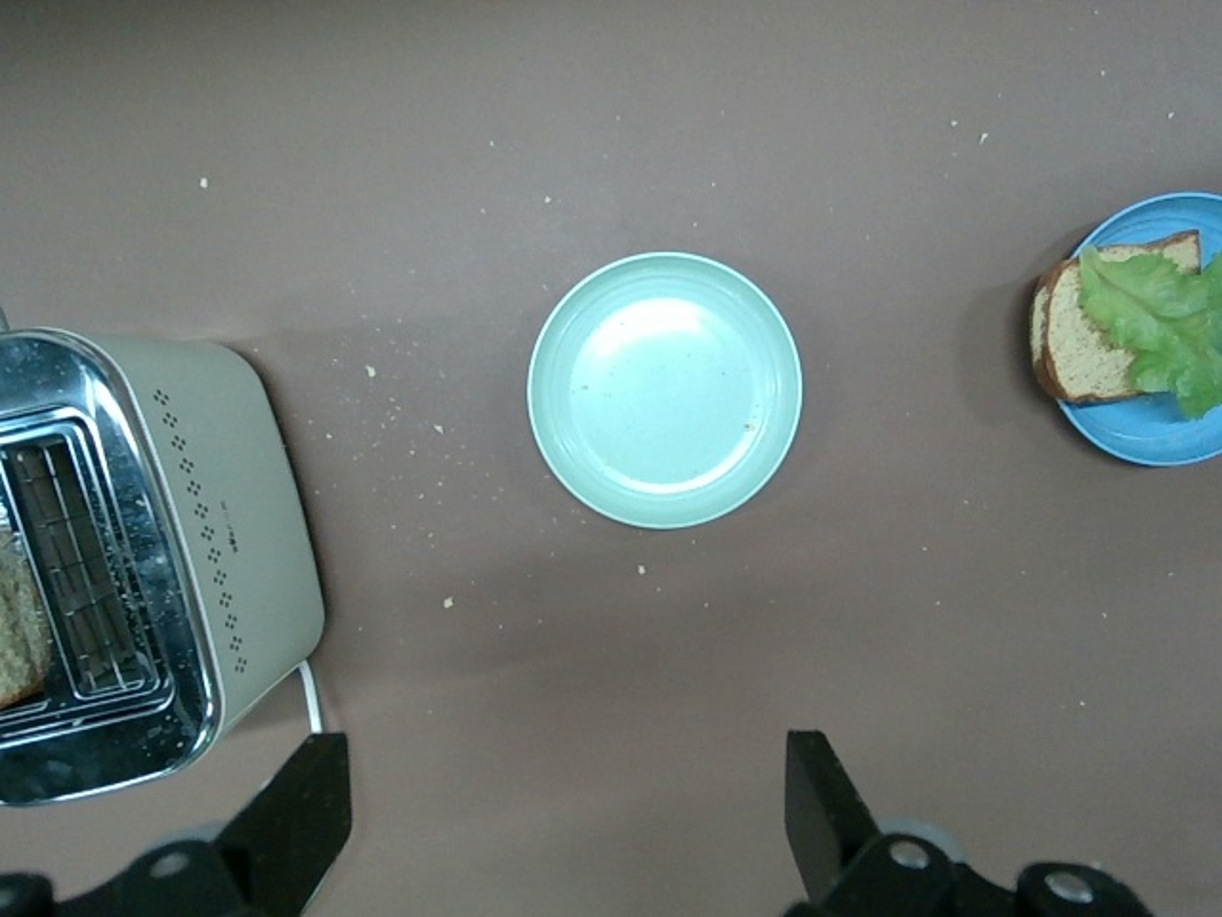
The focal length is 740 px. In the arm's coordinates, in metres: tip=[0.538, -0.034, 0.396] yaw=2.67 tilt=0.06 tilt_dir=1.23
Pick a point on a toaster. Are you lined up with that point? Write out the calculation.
Toaster: at (155, 533)
Spot straight below the gripper: (599, 472)
Gap right in the picture ≈ -0.229 m
Gap up in the picture ≈ -0.001 m
Picture right, in the arm's axes = (cos(yaw), sin(yaw)) = (cos(2.67), sin(2.67)) = (-0.891, 0.454)
Picture up, in the arm's axes = (-sin(yaw), cos(yaw)) = (-0.454, -0.891)
Move = gap right · picture right + gap up · picture up = -0.229 · (-0.891, 0.454) + (-0.001) · (-0.454, -0.891) = (0.204, -0.103) m
Goal = tip + move = (0.538, -0.034) + (0.204, -0.103) = (0.742, -0.137) m
Length of the move = √(0.204² + (-0.103)²) = 0.229 m
Lined up (within 0.02 m)? 0.229 ≥ 0.02, so no
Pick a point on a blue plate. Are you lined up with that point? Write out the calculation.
Blue plate: at (663, 390)
Spot straight below the gripper: (599, 472)
Gap right in the picture ≈ 0.049 m
Gap up in the picture ≈ 0.060 m
Picture right, in the arm's axes = (cos(yaw), sin(yaw)) = (cos(2.67), sin(2.67)) = (-0.891, 0.454)
Picture up, in the arm's axes = (-sin(yaw), cos(yaw)) = (-0.454, -0.891)
Move = gap right · picture right + gap up · picture up = 0.049 · (-0.891, 0.454) + 0.060 · (-0.454, -0.891) = (-0.071, -0.031) m
Goal = tip + move = (0.538, -0.034) + (-0.071, -0.031) = (0.467, -0.065) m
Length of the move = √((-0.071)² + (-0.031)²) = 0.077 m
Lined up (within 0.02 m)? 0.077 ≥ 0.02, so no
